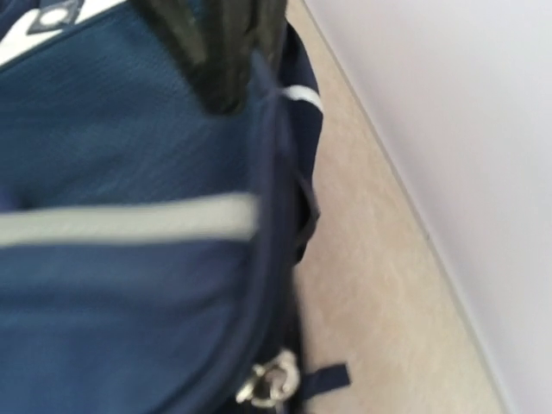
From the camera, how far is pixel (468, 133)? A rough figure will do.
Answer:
Estimated at 0.53 metres.
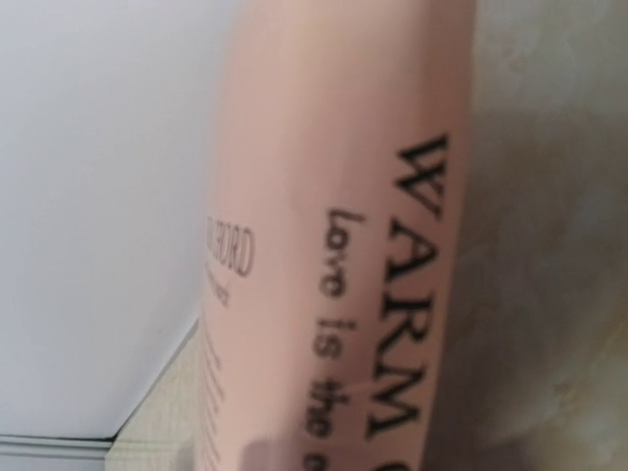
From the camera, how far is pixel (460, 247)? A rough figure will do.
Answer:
Estimated at 0.18 metres.
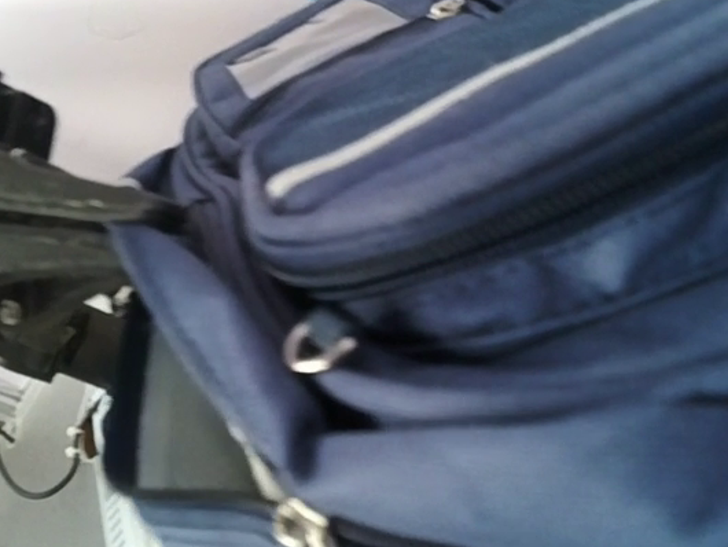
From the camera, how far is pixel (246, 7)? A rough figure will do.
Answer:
Estimated at 0.67 metres.
